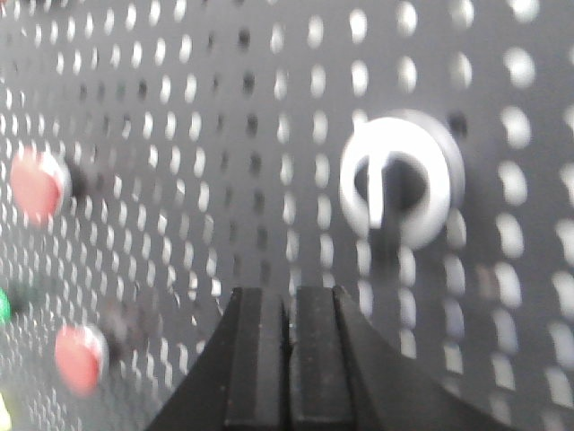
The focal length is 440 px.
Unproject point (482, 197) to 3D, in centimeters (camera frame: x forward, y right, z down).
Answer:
(14.6, 6.4, -0.1)

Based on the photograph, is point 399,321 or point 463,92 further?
point 399,321

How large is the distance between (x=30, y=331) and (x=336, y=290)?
0.351m

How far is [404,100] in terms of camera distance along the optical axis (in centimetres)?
15.1

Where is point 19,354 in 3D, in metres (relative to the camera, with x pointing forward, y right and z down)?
(0.398, -0.237, 0.134)

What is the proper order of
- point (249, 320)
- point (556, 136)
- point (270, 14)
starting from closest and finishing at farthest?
point (249, 320), point (556, 136), point (270, 14)

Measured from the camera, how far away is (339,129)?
16.6 centimetres

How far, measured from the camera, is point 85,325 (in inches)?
12.17

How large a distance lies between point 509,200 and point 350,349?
87mm

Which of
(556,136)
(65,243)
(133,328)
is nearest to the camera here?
(556,136)

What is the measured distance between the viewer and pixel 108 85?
232 millimetres

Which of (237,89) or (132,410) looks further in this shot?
(132,410)

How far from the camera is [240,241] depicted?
0.208 meters

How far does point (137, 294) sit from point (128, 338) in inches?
1.44

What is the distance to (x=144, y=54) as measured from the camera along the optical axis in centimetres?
21.2

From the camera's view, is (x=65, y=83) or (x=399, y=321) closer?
(x=399, y=321)

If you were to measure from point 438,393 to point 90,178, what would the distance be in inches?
9.42

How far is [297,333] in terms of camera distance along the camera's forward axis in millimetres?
91

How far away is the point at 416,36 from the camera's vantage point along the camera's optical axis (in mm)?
144

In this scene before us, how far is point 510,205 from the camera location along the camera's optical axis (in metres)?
0.142

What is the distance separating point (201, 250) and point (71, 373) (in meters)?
0.138

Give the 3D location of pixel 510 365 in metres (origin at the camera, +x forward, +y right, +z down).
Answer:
(0.153, 0.076, 0.056)

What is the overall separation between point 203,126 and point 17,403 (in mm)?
399
